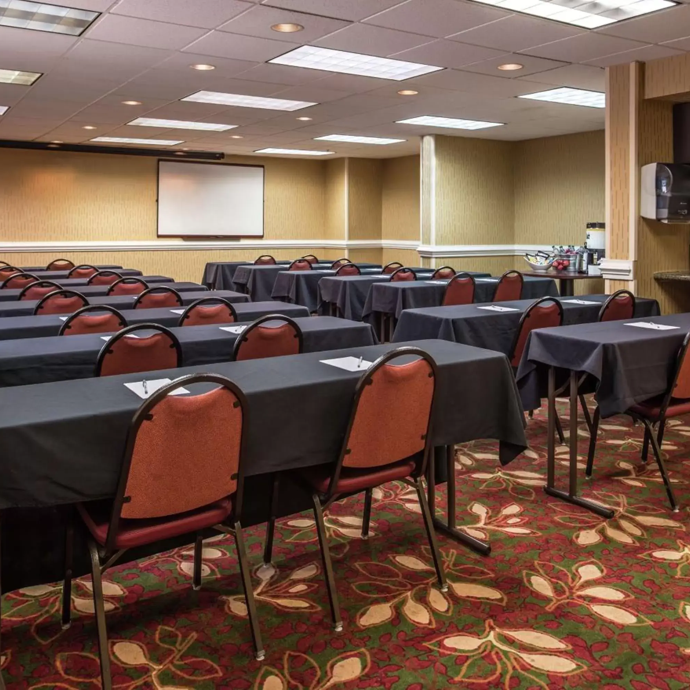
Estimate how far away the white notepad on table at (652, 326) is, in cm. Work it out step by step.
Edges: (628, 322), (678, 329)
Actual size ≈ 28.1 cm
Size in the image = √((678 − 628)² + (329 − 322)²) = 50 px
Focal length ≈ 750 px
Distance from the camera = focal length × actual size ÷ size in the image = 750 × 28.1 ÷ 50 = 421.5 cm
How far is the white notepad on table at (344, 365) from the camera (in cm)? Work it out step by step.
Edges: (321, 360), (371, 365)
Actual size ≈ 20.2 cm
Size in the image = √((371 − 321)² + (365 − 360)²) = 50 px
Distance from the camera = focal length × actual size ÷ size in the image = 750 × 20.2 ÷ 50 = 303.0 cm
